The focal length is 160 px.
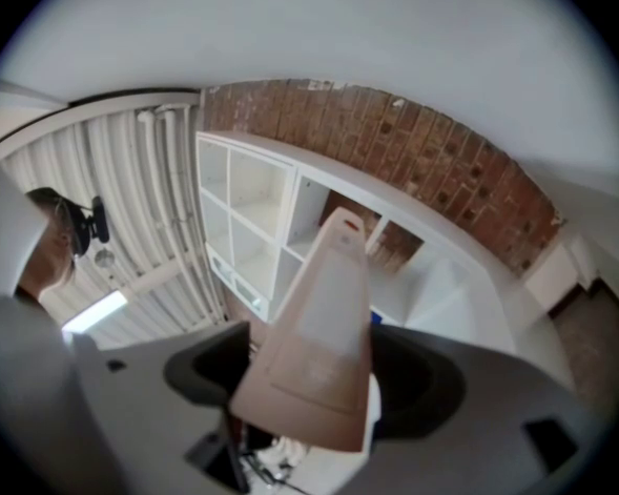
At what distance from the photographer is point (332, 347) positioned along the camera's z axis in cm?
7.3

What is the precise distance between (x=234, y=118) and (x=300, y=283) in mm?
1177

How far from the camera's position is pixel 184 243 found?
155.5 centimetres

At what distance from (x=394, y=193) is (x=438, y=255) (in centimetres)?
27.3

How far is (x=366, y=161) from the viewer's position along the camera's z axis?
0.551 metres

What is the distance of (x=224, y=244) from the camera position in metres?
1.027

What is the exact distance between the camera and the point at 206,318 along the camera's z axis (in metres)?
3.004

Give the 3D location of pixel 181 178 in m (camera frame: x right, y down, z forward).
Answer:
(-1.099, -0.602, 1.071)

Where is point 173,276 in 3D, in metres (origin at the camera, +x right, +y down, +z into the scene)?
(-1.992, 0.434, 1.875)

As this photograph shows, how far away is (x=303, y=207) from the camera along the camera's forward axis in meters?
0.493

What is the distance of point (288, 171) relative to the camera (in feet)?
1.316

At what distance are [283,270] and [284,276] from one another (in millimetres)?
78

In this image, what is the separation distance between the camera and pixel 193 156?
3.485 feet

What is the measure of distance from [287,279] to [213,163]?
746mm

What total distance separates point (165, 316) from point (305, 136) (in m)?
3.331

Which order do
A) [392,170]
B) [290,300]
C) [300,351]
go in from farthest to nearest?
[392,170] > [290,300] > [300,351]

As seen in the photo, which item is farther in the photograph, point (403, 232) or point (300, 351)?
point (403, 232)

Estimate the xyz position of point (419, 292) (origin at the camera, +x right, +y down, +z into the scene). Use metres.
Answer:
(0.357, 0.145, 0.446)

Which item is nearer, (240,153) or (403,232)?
(240,153)

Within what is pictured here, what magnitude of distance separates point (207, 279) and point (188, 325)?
175.1 cm

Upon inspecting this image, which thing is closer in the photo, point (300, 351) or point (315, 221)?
point (300, 351)

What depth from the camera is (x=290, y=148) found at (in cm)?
52.9

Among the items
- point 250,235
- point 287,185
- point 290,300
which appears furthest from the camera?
point 250,235
